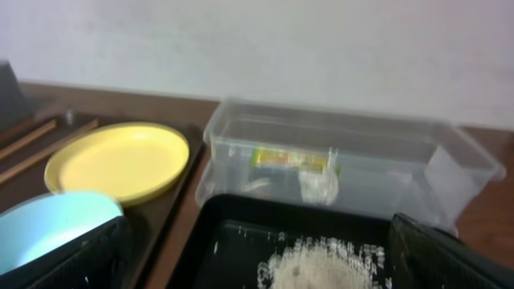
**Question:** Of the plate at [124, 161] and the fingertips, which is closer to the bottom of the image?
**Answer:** The fingertips

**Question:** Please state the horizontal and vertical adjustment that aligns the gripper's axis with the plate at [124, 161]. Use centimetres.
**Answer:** Left: 19.6 centimetres, down: 11.4 centimetres

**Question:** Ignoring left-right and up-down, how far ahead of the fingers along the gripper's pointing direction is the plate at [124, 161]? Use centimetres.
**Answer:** 26.7 centimetres

